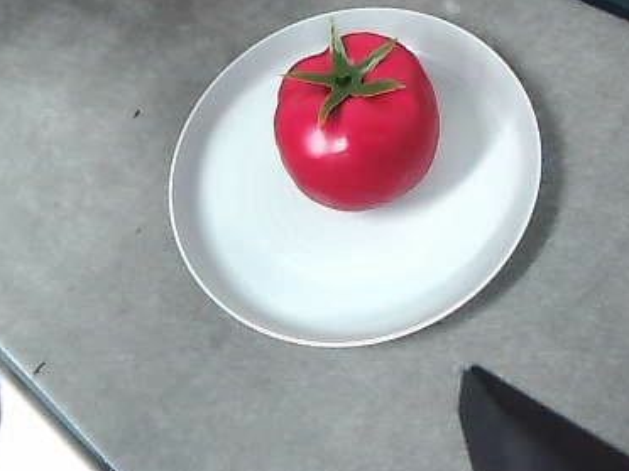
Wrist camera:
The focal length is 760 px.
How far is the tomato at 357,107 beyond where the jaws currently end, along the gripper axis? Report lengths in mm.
The forward offset of the tomato at 357,107 from the gripper's fingertips along the approach axis is 229 millimetres.
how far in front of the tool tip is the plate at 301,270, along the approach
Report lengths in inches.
Counting only the direction the gripper points, the plate at 301,270 is ahead of the jaw tips by 9.5 inches.
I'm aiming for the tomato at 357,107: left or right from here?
Relative to the gripper, the tomato at 357,107 is on the right.
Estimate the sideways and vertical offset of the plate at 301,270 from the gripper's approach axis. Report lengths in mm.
Aligning the claw with the plate at 301,270 in the gripper frame takes 36 millimetres right and 95 millimetres down.
